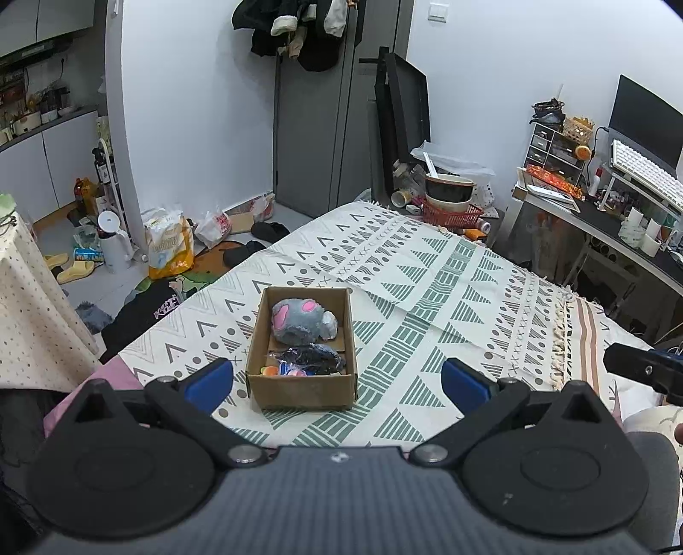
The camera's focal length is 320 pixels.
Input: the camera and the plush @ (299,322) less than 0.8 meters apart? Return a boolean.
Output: True
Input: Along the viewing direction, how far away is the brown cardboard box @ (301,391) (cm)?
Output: About 43.6 centimeters.
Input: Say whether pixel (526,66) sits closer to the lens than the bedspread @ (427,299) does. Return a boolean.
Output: False
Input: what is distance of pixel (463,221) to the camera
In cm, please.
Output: 97.4 centimeters, roughly.
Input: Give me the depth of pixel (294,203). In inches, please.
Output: Close to 77.7 inches.
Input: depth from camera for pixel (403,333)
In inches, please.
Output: It's about 24.4 inches away.
